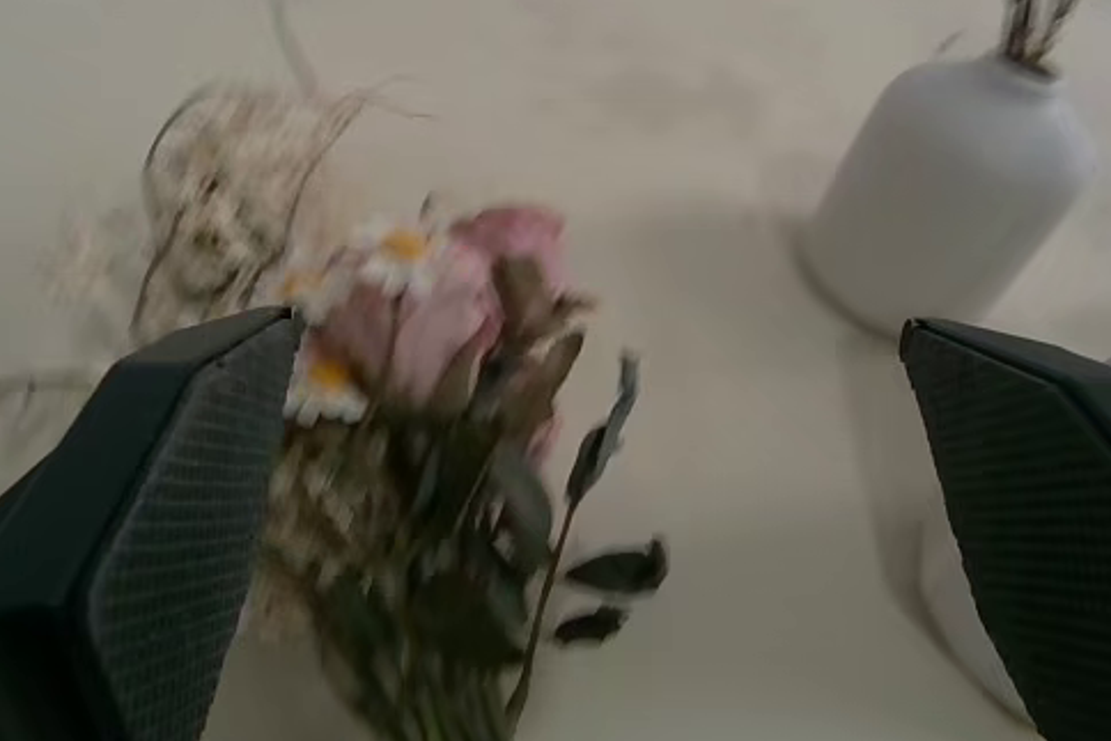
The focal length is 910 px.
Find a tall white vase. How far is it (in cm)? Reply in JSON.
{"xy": [967, 161], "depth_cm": 28.4}
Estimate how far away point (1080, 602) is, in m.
0.072
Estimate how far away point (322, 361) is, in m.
0.194
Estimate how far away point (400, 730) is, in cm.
17.9
